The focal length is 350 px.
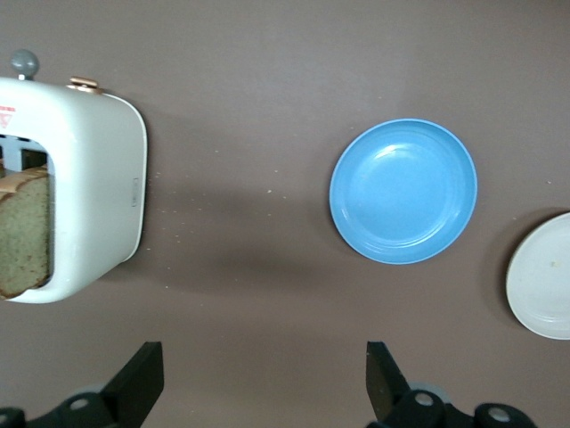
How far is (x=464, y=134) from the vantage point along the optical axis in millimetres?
472

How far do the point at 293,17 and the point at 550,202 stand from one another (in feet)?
1.455

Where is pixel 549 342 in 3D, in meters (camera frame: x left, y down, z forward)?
(-0.412, 0.197, 0.541)

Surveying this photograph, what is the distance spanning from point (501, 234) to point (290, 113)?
354 millimetres

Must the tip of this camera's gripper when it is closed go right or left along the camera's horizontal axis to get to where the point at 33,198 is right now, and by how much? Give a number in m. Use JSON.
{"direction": "left", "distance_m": 0.223}

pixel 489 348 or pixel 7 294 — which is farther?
pixel 489 348

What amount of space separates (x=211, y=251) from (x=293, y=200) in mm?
144

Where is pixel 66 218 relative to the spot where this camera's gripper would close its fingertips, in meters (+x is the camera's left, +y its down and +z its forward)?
(0.206, -0.061, 0.170)

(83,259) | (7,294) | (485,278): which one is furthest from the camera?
(485,278)

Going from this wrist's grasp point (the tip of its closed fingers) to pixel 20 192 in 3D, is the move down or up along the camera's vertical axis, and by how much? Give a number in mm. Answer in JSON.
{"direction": "up", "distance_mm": 85}

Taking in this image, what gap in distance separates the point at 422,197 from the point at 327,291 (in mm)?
195

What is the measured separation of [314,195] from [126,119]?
26.1 cm

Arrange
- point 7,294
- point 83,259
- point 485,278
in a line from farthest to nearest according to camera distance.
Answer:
point 485,278 > point 83,259 > point 7,294

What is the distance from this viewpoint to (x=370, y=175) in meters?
0.476

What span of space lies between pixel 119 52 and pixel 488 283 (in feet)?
2.027

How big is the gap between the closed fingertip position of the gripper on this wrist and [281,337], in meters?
0.397

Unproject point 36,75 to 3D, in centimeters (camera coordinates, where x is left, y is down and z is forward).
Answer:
(33.4, -19.0, 45.6)

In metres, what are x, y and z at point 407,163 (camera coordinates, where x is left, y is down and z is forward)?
(-0.164, -0.075, 0.473)

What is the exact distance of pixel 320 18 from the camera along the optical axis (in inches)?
17.35

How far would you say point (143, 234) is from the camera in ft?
1.657

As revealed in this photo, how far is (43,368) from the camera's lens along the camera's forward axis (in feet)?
1.828

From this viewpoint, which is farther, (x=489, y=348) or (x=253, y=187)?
(x=489, y=348)

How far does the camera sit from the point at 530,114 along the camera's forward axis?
1.531 feet

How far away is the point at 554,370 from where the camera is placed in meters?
0.552

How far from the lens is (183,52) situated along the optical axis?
17.72 inches

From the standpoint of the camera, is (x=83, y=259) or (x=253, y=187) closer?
(x=83, y=259)

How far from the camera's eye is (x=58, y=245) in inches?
13.38
